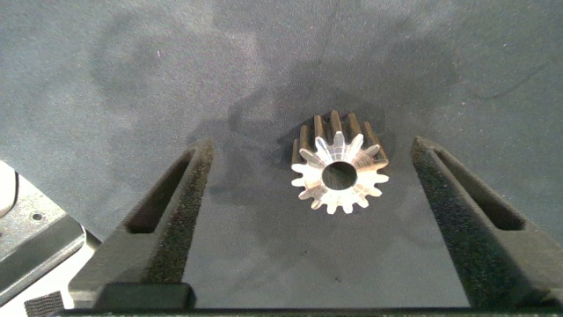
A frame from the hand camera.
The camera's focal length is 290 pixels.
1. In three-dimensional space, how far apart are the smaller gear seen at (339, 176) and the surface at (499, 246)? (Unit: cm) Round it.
roughly 7cm
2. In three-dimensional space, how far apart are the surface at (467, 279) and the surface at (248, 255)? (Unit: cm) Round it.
roughly 13cm
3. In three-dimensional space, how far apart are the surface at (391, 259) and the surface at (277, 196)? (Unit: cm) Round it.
roughly 9cm
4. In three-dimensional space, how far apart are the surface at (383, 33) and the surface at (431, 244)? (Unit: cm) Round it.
roughly 13cm
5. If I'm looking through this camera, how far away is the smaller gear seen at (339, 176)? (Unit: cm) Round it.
roughly 13cm
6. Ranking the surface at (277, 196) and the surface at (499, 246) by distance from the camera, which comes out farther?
the surface at (277, 196)
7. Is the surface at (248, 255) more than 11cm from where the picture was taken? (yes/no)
yes
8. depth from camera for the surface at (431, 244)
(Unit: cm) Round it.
roughly 17cm
